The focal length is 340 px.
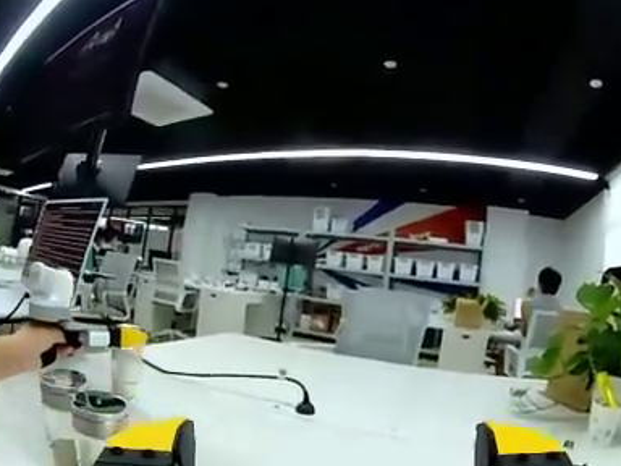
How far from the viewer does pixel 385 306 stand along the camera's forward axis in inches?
62.39

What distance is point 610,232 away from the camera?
2.80m

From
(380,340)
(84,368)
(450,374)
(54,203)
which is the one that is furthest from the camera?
(380,340)

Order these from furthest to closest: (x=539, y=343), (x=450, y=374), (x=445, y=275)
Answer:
(x=445, y=275)
(x=539, y=343)
(x=450, y=374)

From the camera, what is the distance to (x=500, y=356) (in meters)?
2.54

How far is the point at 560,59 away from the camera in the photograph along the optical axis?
5.746 ft

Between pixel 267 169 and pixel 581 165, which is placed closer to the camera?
pixel 581 165

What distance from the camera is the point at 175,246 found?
17.836ft

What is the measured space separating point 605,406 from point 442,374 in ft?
2.01

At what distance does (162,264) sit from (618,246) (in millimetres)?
5112

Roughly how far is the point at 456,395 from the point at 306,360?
0.47m

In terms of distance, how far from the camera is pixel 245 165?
17.163 feet

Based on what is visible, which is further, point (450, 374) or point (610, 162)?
point (610, 162)

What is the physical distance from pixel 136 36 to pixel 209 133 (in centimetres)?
372.8

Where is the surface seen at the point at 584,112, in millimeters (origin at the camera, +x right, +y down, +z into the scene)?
(2432, -1196, 2221)

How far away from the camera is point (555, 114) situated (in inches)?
95.54

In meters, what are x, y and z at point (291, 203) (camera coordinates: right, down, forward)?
(-0.314, -0.504, 5.721)

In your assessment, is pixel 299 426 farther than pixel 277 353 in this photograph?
No

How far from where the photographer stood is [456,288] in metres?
4.62

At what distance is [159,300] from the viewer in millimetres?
3532

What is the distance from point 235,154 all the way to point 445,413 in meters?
4.08

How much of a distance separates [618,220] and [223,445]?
4.17m

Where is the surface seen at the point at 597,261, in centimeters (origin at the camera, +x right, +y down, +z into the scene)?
(344.2, 23.4, 303.7)
